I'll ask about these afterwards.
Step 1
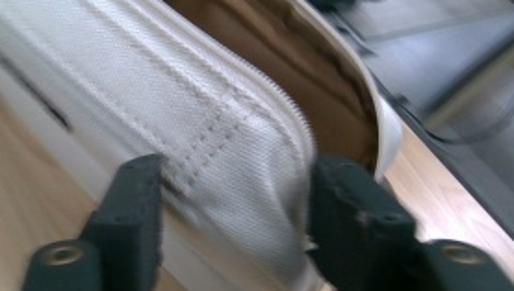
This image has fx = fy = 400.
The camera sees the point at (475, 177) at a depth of 151.9 cm.
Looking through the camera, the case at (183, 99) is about 9.8 cm away.
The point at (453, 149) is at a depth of 156.5 cm.
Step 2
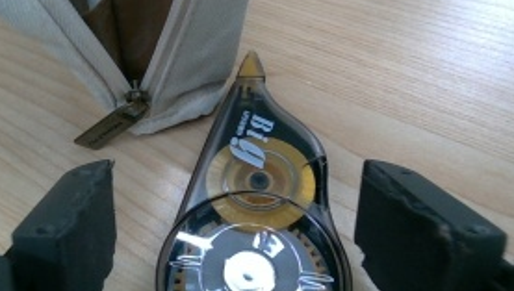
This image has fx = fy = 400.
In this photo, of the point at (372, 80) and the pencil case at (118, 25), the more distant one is the point at (372, 80).
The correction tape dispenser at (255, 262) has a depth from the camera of 10.3 cm.
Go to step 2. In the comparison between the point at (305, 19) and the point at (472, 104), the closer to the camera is the point at (472, 104).
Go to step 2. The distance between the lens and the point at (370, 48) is 16.3 cm.
